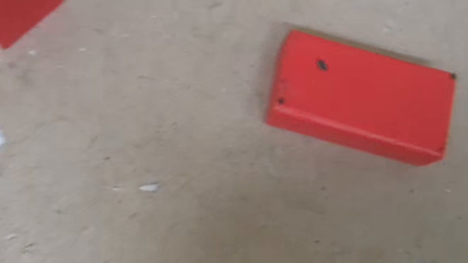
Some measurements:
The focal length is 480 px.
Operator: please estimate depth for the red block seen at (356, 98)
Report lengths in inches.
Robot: 6.4
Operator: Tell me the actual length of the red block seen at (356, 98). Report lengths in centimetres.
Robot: 6.0
